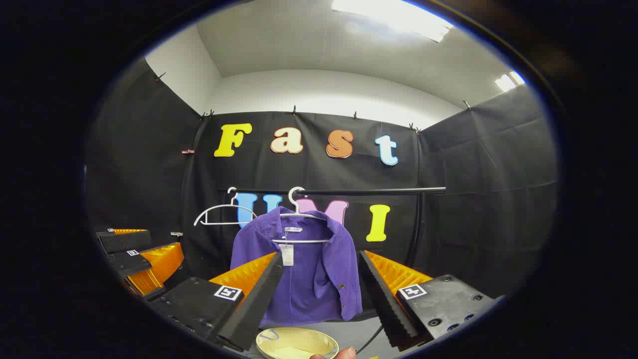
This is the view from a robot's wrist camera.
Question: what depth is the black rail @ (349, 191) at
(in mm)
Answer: roughly 424 mm

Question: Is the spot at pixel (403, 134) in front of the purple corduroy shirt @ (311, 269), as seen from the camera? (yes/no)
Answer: no

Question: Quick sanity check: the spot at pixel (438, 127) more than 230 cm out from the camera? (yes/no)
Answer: no

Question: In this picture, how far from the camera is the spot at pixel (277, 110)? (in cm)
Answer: roughly 121.9 cm

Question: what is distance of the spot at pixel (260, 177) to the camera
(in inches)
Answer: roughly 40.2 in

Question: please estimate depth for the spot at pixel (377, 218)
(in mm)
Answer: roughly 1084 mm

